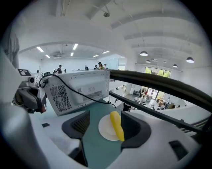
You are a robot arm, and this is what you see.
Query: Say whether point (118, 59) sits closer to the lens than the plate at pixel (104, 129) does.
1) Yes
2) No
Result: 2) No
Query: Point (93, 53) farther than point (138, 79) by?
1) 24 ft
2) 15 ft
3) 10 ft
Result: 2) 15 ft
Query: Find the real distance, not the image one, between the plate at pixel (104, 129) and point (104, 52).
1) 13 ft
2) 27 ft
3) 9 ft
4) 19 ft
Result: 4) 19 ft
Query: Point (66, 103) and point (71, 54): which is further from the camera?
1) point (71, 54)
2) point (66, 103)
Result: 1) point (71, 54)
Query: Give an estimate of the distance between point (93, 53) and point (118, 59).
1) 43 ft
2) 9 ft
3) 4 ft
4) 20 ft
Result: 2) 9 ft
